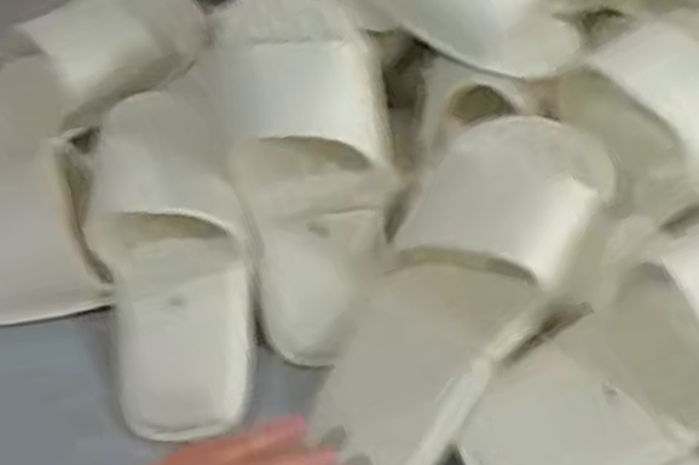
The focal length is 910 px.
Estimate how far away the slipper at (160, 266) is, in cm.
59.5
